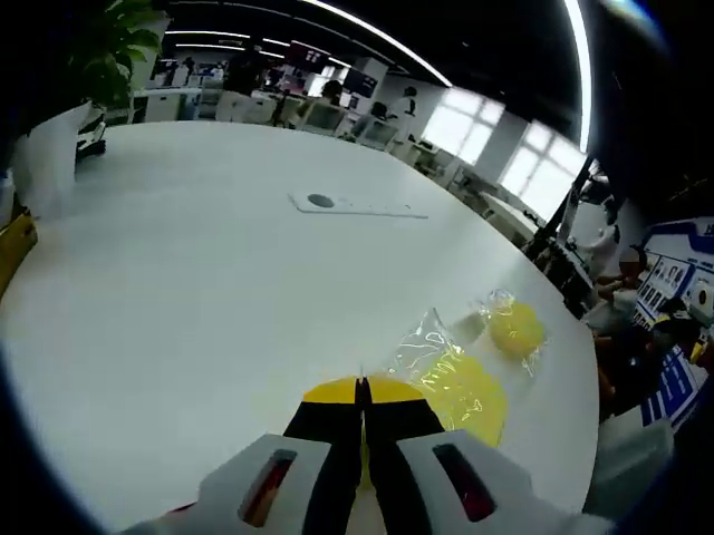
Work out how far the spot at pixel column 304, row 437 is from the camera's viewpoint. [cm] Digits only.
6
Does the gap between the lens and the spot at pixel column 191, row 399 exceed 21 centimetres? Answer yes or no.
No.
How much farther off is the spot at pixel column 357, row 225 than the spot at pixel column 337, row 288 in cm? Digits only.
11
Which one is more distant from the lens: the spot at pixel column 406, row 402 or the spot at pixel column 333, row 123?
spot at pixel column 333, row 123
Estimate the distance from the camera to the spot at pixel column 353, row 78. [cm] Digits only.
263
Determine the distance from the spot at pixel column 304, row 437 to the spot at pixel column 353, row 78. [cm] Digits only.
380
